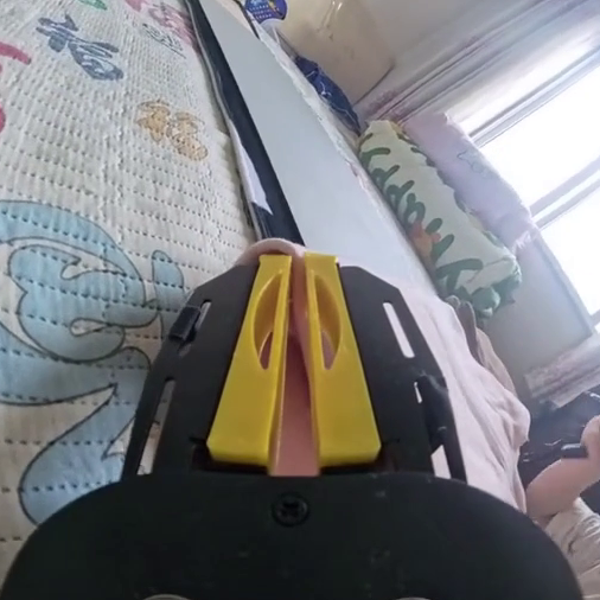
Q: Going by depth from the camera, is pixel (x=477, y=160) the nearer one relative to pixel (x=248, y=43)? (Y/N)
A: N.
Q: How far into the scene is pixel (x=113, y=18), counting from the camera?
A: 292 millimeters.
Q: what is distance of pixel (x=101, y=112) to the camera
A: 215 millimeters.
